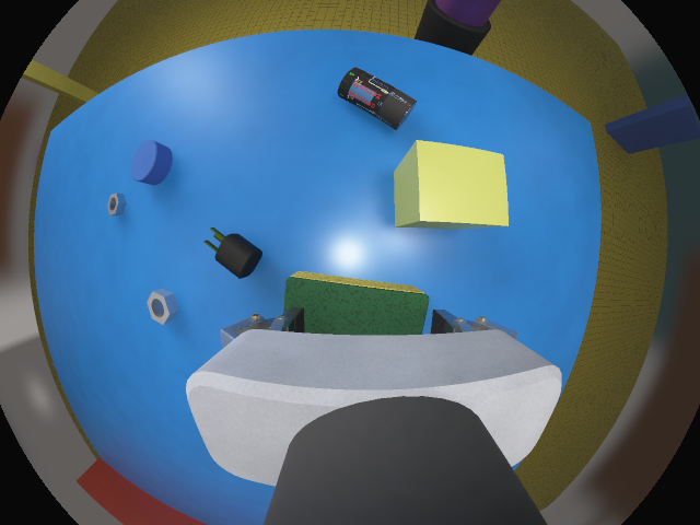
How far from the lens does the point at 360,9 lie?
83.2 cm

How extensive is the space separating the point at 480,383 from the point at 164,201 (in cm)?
28.7

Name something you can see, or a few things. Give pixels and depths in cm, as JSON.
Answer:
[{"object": "cylinder", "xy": [151, 162], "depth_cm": 15.8}, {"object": "sponge", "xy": [356, 305], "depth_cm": 16.4}, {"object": "battery", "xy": [376, 97], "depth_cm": 15.5}, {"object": "plug", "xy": [235, 254], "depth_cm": 16.7}, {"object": "block", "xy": [450, 188], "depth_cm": 12.4}, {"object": "nut", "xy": [158, 308], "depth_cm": 19.3}]

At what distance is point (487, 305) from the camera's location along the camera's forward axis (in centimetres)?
20.4

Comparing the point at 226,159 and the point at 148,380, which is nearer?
the point at 226,159

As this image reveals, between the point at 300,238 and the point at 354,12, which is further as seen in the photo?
the point at 354,12

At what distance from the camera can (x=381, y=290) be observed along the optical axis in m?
0.163

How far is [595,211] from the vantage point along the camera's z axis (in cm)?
19.5

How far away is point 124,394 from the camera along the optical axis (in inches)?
8.49

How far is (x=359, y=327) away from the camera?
16.5 centimetres

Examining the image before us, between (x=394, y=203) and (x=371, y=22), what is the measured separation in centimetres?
149.7

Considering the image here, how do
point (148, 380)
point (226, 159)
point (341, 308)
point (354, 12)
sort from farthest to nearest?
point (354, 12), point (148, 380), point (226, 159), point (341, 308)

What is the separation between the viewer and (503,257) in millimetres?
199

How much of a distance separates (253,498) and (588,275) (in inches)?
25.15

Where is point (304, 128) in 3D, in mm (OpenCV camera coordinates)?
(-41, -121, 186)

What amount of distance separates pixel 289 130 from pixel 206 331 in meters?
0.214

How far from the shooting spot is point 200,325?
203mm

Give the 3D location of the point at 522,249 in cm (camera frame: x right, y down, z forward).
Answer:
(17.9, -1.3, 19.9)
